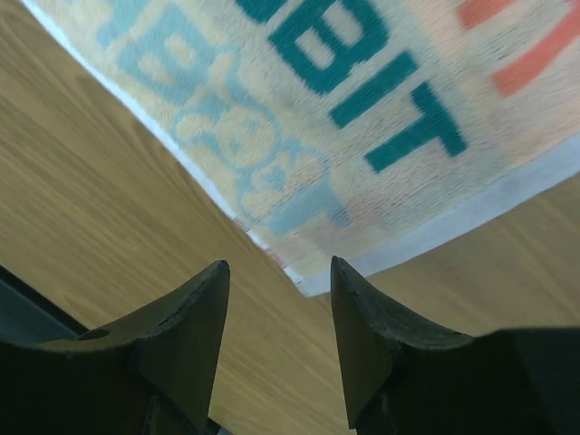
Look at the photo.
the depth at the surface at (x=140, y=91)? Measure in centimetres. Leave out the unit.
18.1
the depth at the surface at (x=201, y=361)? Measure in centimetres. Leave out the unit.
10.2
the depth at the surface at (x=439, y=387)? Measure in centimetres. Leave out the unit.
4.7
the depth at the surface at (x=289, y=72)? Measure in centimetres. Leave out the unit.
16.0
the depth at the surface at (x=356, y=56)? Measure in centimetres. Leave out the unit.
15.0
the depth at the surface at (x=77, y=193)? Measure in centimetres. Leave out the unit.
22.5
